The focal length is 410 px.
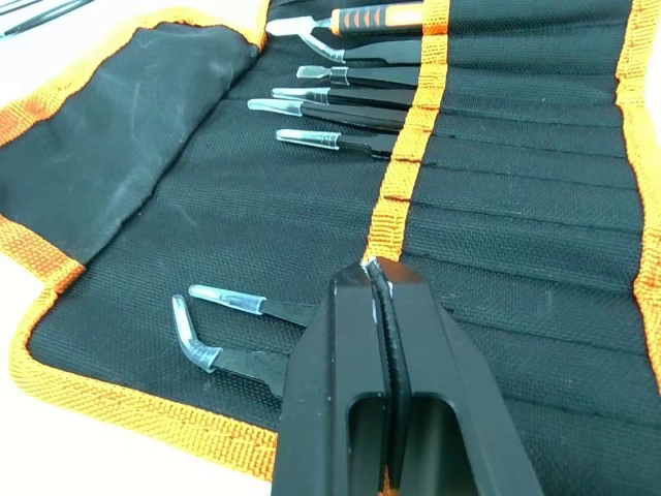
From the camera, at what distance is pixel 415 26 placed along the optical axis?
0.537 feet

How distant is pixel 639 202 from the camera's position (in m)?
0.110

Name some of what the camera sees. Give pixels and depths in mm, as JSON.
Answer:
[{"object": "slotted tweezers", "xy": [247, 362], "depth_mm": 102}]

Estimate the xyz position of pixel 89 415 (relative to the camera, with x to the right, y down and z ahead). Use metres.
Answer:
(-0.062, 0.044, 0.104)

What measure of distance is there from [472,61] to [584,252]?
0.092 metres

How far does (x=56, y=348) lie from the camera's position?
111mm

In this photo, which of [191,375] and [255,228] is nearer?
[191,375]

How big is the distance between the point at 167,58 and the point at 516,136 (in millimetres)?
142

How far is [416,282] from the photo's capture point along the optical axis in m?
0.085

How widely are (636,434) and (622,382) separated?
0.010 meters

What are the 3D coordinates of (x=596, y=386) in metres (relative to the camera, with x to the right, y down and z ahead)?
(0.057, 0.030, 0.086)

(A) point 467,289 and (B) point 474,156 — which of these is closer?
(A) point 467,289

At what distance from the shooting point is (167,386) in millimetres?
102

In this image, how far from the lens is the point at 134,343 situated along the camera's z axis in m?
0.111

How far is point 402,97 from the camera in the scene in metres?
0.154

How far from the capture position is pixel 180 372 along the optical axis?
104 millimetres

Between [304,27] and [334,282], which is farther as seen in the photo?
[304,27]

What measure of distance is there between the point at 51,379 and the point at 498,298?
117mm
